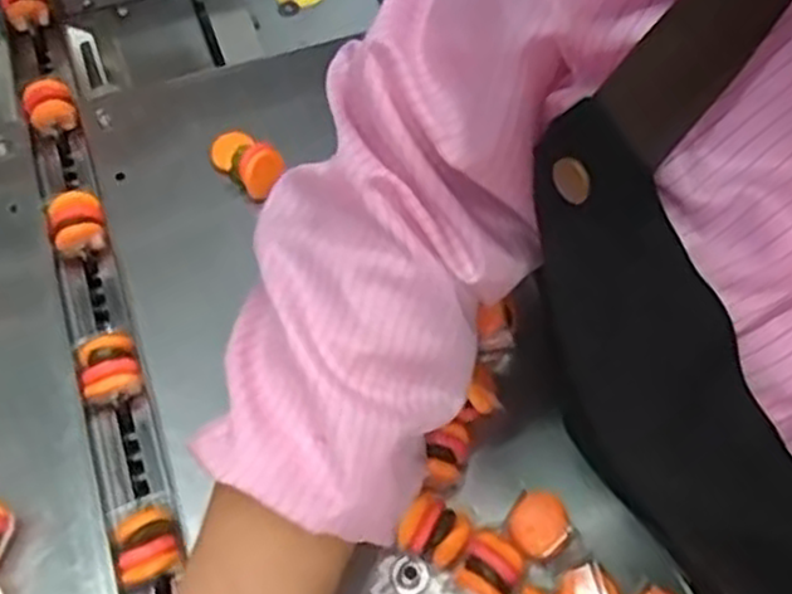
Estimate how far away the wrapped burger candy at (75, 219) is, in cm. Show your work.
Endpoints: (75, 189), (75, 257)
True size: about 4.2 cm
Size in pixels = 257 - 189 = 68 px
Focal length: about 890 px
Depth = focal length * true size / size in pixels = 890 * 4.2 / 68 = 55.0 cm
